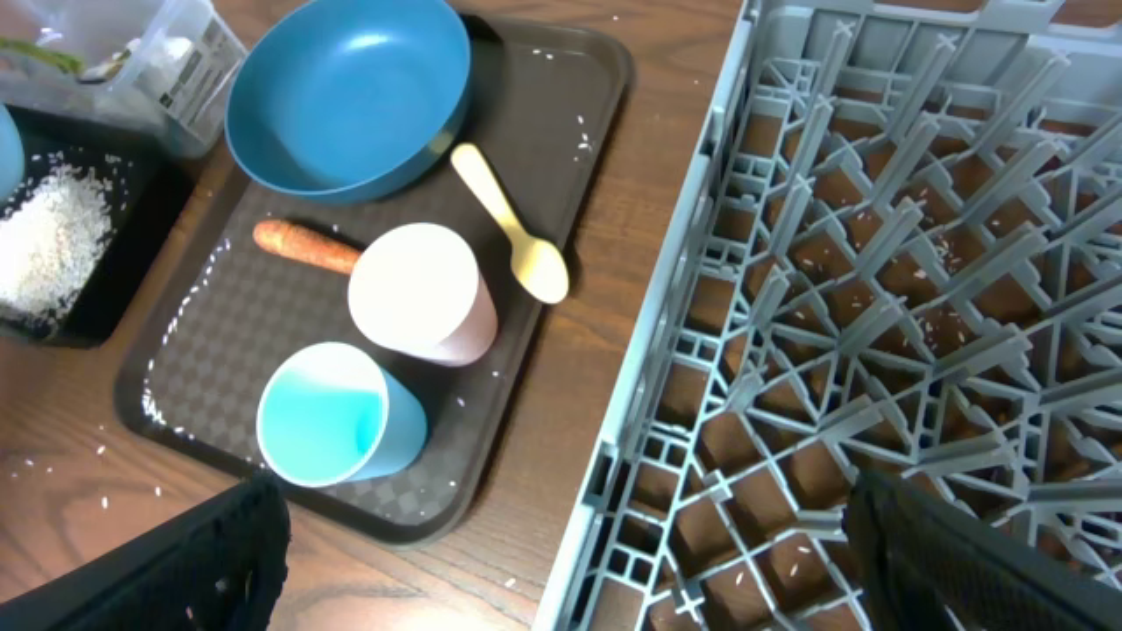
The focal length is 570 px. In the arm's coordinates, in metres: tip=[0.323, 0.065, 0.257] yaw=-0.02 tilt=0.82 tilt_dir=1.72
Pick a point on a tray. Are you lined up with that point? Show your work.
Tray: pixel (251, 305)
Where the gripper would land, going straight down: (635, 535)
Gap right in the picture ≈ -0.286 m
Gap up in the picture ≈ 0.163 m
Picture right, in the arm's axes = (cos(yaw), sin(yaw)) = (cos(-0.02), sin(-0.02)) = (1.000, -0.020)
Picture up, in the arm's axes = (-sin(yaw), cos(yaw)) = (0.020, 1.000)
Move = gap right × picture right + gap up × picture up = -0.286 × (1.000, -0.020) + 0.163 × (0.020, 1.000) = (-0.283, 0.169) m
Target = tip + move = (0.323, 0.065) + (-0.283, 0.169) = (0.040, 0.234) m
Distance to move = √((-0.283)² + 0.169²) = 0.330 m
Lined up (within 0.02 m)? 0.330 ≥ 0.02, so no
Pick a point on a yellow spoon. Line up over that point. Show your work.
Yellow spoon: pixel (539, 270)
Where the gripper would land, going straight down: (635, 535)
Gap right in the picture ≈ -0.055 m
Gap up in the picture ≈ 0.165 m
Picture right, in the arm's axes = (cos(yaw), sin(yaw)) = (cos(-0.02), sin(-0.02)) = (1.000, -0.020)
Picture up, in the arm's axes = (-sin(yaw), cos(yaw)) = (0.020, 1.000)
Move = gap right × picture right + gap up × picture up = -0.055 × (1.000, -0.020) + 0.165 × (0.020, 1.000) = (-0.052, 0.166) m
Target = tip + move = (0.323, 0.065) + (-0.052, 0.166) = (0.271, 0.231) m
Distance to move = √((-0.052)² + 0.166²) = 0.174 m
Lined up before the move (within 0.02 m)? 0.174 ≥ 0.02, so no
